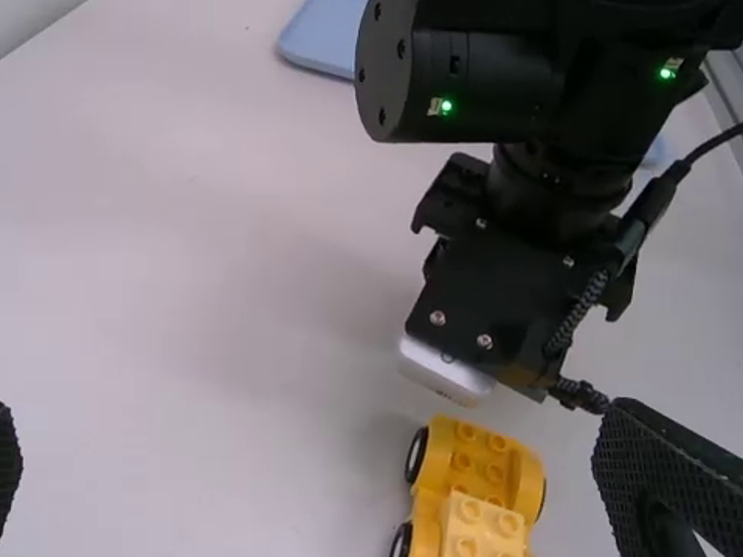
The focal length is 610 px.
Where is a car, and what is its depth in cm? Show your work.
Position in the image: (478, 467)
Edge pixels: (411, 497), (542, 502)
Size in the image = sqrt((542 - 411)**2 + (502 - 497)**2) = 131 px
True size ~ 6.0 cm
Depth = focal length * true size / size in the image = 610 * 6.0 / 131 = 27.9 cm
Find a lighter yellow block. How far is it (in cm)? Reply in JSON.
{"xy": [483, 540], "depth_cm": 24.5}
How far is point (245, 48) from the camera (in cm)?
58.8
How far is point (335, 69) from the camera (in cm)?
57.0
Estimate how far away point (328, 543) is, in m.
0.271
